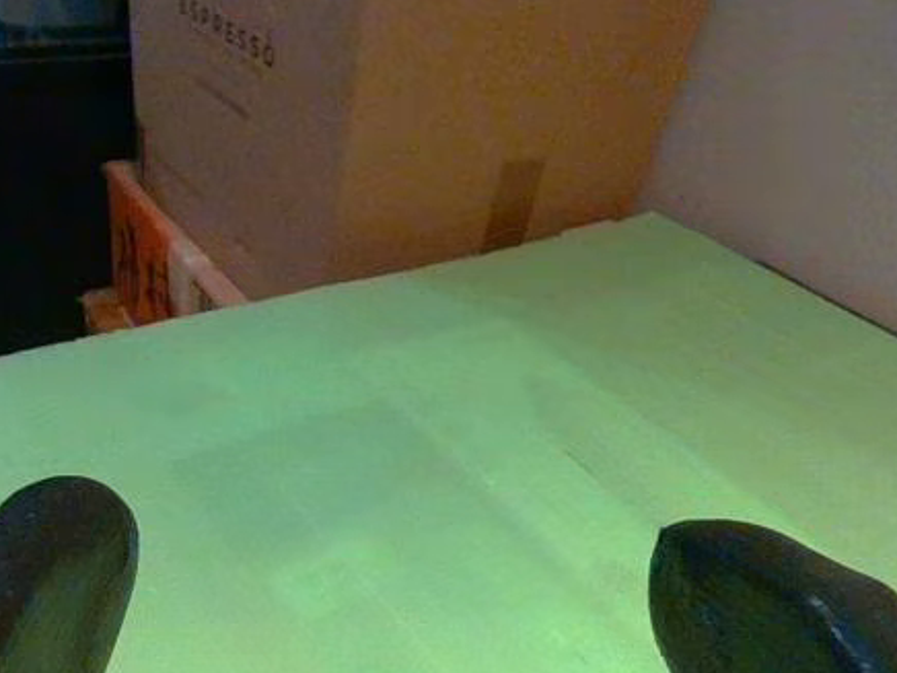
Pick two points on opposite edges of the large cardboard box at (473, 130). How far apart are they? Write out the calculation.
Physical size: about 43.9 cm
Opposite edges: (142, 130), (659, 130)
Size in pixels = 659 - 142 = 517 px
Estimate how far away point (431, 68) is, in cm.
50.5
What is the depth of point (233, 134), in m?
0.620
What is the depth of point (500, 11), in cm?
50.7
